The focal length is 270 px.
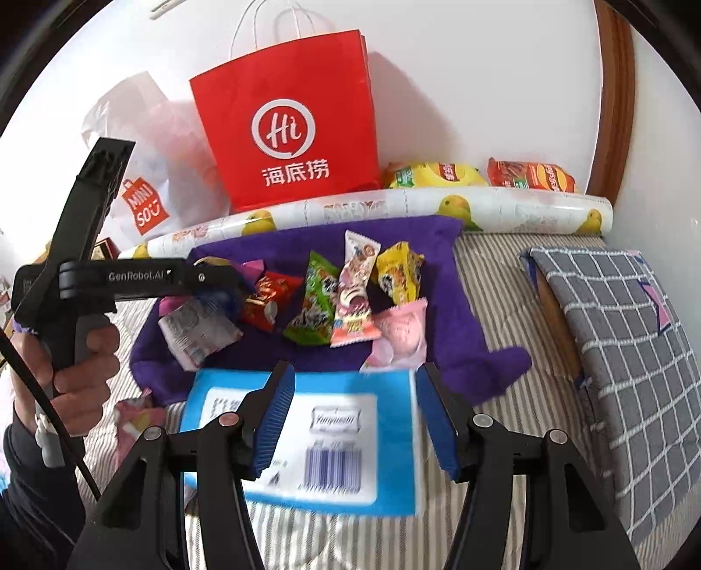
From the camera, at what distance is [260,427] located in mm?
70

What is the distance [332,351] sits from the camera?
228 millimetres

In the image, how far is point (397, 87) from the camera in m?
0.323

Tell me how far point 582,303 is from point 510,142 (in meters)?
0.336

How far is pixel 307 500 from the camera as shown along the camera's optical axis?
0.109 m

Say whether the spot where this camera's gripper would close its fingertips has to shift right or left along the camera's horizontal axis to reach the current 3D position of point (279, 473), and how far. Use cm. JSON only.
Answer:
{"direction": "left", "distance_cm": 4.2}

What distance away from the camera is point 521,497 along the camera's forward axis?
0.127 metres

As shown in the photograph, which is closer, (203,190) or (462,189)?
(462,189)

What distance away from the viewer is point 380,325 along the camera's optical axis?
0.731ft

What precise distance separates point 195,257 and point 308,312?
0.222 metres

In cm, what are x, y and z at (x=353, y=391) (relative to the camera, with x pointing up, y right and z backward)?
(-5.4, -0.1, -15.0)

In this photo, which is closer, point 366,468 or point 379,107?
point 366,468

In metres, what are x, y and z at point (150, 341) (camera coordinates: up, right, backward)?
(-0.047, -0.223, -0.229)

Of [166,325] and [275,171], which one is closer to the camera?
[166,325]

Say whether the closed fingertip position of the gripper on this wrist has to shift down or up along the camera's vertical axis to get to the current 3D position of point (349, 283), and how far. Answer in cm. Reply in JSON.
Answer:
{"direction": "up", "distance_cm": 4.8}

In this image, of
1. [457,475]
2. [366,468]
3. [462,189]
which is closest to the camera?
[457,475]

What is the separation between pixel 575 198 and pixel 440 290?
0.939 feet

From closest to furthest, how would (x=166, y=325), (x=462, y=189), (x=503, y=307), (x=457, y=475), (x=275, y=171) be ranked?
(x=457, y=475), (x=166, y=325), (x=503, y=307), (x=462, y=189), (x=275, y=171)

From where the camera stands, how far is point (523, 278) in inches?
10.72

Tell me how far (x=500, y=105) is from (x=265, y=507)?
1.947 feet

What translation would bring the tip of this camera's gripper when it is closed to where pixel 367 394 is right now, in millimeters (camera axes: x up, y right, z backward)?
(-19, 6, -19)

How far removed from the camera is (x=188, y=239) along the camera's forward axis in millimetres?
338

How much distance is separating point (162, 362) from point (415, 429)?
24.6cm

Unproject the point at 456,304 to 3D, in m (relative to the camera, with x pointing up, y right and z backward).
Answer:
(-0.006, 0.086, -0.217)

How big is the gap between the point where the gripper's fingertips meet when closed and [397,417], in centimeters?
3.7

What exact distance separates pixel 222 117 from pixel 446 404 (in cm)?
38.2

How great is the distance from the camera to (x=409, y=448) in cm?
12.4
